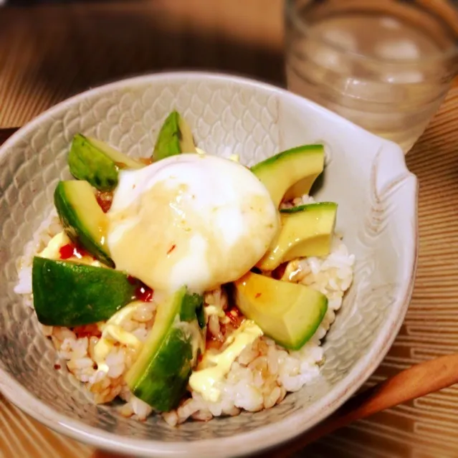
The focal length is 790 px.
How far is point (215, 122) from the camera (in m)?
0.389
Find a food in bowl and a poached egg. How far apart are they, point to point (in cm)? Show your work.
Food in bowl: at (188, 275), depth: about 30.0 cm
Poached egg: at (190, 222), depth: about 30.5 cm
Offset across the image: about 2.0 cm
Depth offset = 30.5 - 30.0 = 0.5 cm
Total distance = sqrt(offset across the image^2 + depth offset^2) = sqrt(2.0^2 + 0.5^2) = 2.1 cm
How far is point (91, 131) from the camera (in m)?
0.366
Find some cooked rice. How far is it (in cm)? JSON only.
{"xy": [244, 373], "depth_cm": 29.5}
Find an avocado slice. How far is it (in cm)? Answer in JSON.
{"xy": [169, 352], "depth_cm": 27.9}
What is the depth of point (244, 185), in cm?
31.8
